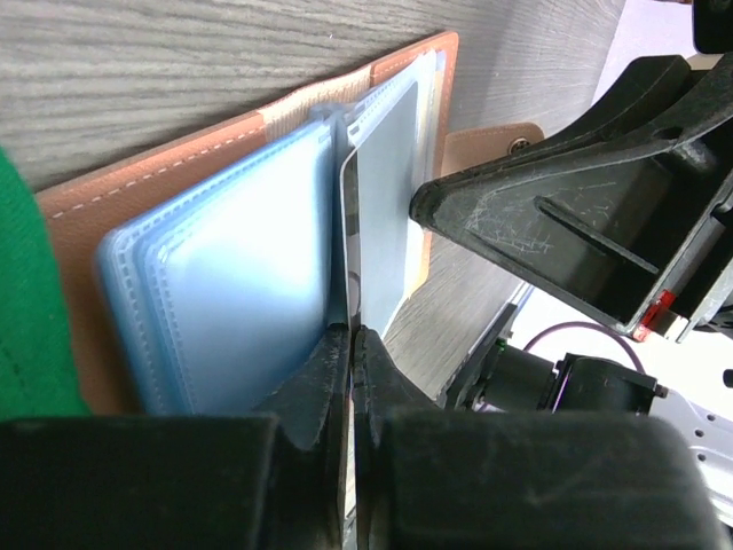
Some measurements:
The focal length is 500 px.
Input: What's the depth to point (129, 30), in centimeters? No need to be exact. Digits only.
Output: 7
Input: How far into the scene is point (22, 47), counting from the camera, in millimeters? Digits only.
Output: 60
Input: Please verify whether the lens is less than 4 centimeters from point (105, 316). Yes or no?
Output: No.
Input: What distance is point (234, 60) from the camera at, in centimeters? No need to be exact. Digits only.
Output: 9
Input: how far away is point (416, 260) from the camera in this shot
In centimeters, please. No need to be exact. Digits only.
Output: 20
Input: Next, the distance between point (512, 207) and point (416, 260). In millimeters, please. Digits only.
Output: 55
